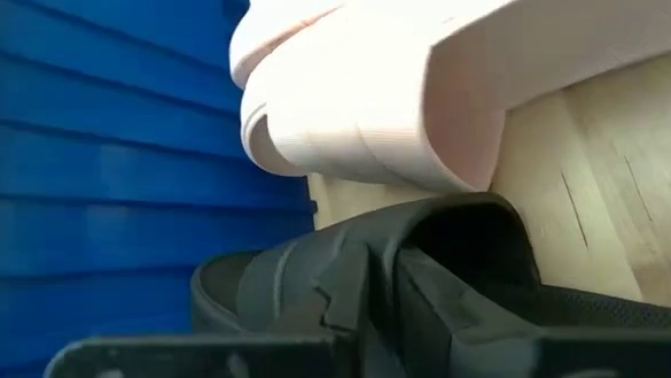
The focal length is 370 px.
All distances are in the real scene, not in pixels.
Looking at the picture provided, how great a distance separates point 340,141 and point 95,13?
0.15 meters

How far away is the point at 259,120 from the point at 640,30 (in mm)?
138

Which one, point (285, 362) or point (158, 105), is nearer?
point (285, 362)

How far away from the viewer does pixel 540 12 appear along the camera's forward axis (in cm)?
9.8

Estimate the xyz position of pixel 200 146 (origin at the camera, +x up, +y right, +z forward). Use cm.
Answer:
(2.4, -7.5, 20.8)

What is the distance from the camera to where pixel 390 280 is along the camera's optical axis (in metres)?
0.09

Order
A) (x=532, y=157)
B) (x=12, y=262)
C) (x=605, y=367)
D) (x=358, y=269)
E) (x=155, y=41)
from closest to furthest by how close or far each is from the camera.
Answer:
(x=605, y=367)
(x=358, y=269)
(x=12, y=262)
(x=532, y=157)
(x=155, y=41)

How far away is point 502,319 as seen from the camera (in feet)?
0.20

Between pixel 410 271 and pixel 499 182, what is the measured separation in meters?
0.11

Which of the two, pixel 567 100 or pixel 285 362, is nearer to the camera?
pixel 285 362

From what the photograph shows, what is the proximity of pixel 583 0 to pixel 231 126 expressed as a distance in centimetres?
18.6

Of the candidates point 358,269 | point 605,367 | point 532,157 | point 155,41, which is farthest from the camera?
point 155,41

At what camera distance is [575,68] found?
0.418 ft

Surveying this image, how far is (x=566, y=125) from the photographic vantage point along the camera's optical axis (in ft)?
0.52

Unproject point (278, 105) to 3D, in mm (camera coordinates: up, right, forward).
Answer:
(33, -23, 148)

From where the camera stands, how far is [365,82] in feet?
0.39

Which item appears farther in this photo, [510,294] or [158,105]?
[158,105]

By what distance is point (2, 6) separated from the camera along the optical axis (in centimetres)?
15.4

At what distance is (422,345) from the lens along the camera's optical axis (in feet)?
0.25

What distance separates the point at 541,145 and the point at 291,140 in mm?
111

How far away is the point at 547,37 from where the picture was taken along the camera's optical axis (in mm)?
109

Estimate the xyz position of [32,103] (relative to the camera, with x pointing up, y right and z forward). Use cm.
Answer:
(3.5, -12.3, 15.2)

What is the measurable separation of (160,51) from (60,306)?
139 mm
